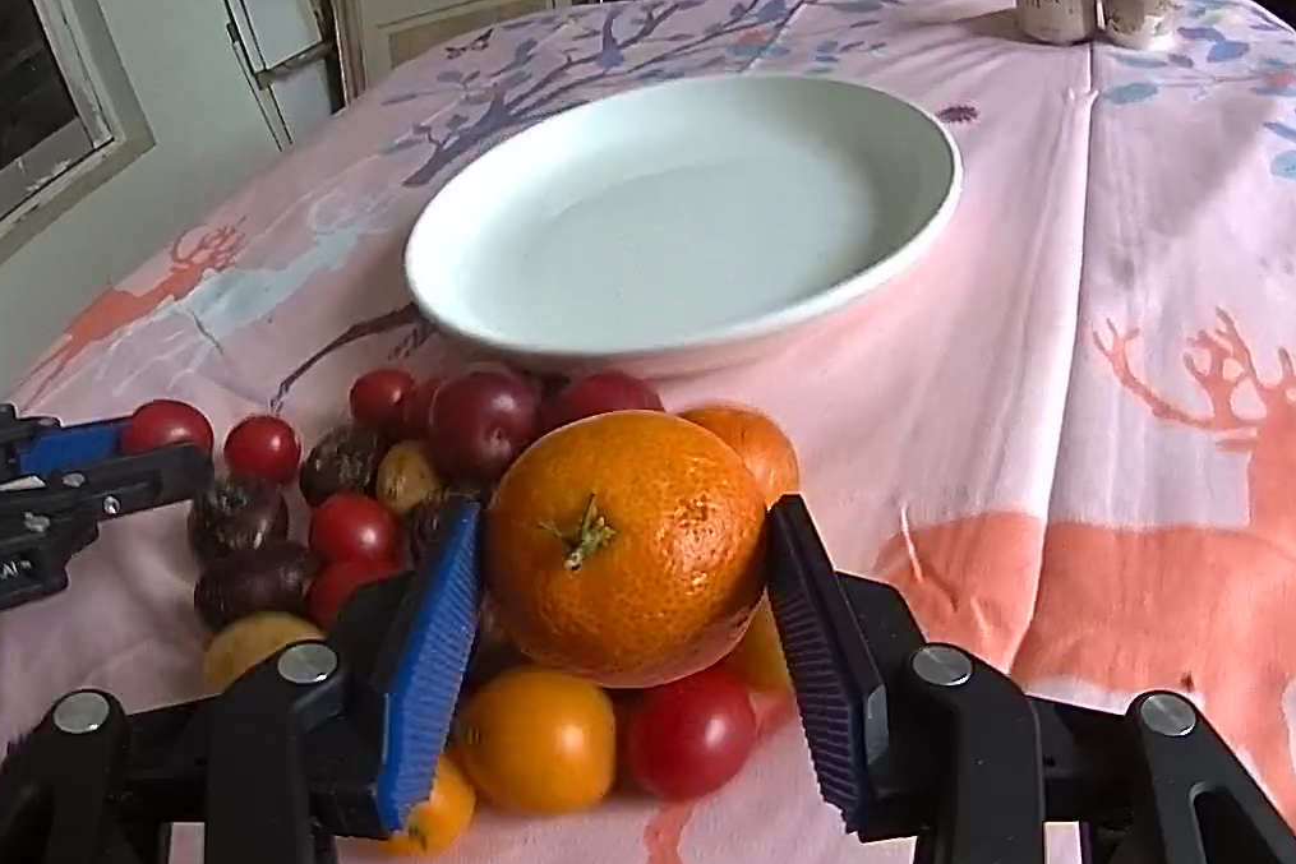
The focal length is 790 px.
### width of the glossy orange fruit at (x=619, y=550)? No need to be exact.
about 4 cm

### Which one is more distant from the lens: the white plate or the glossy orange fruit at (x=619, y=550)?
the white plate

